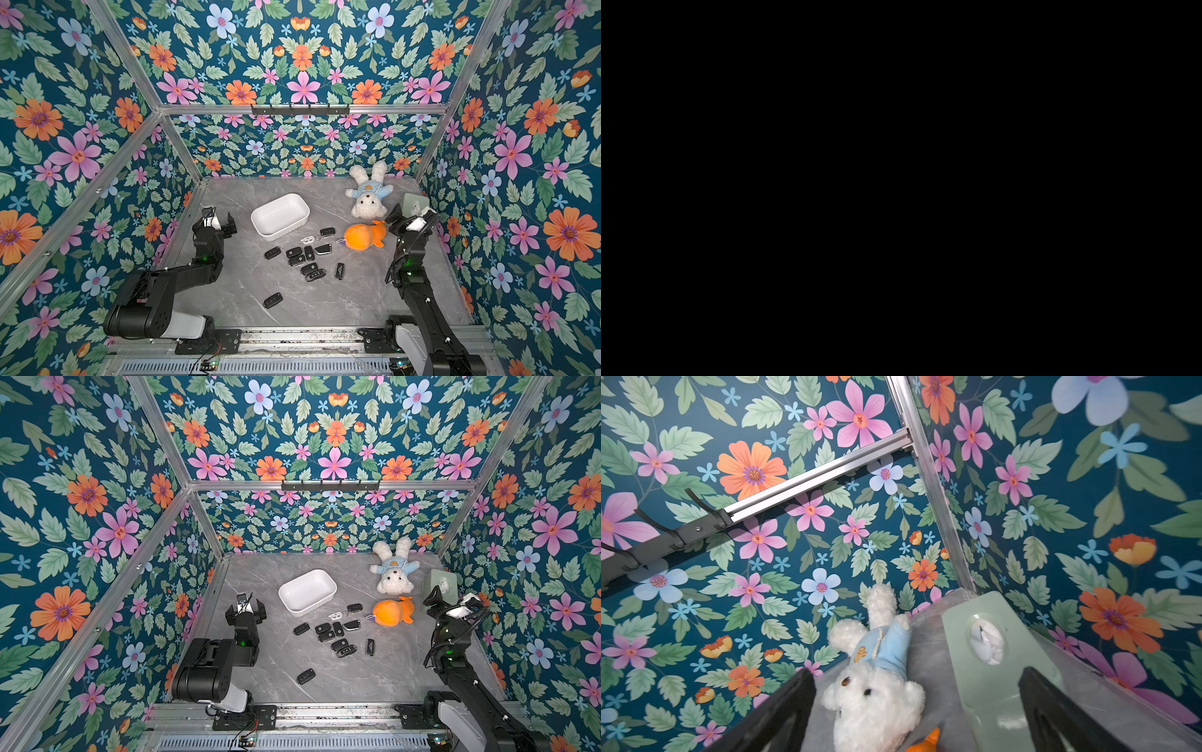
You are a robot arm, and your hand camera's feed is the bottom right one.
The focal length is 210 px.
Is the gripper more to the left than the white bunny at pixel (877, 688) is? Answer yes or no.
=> no
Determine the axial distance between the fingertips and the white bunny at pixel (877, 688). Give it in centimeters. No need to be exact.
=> Approximately 12 cm.
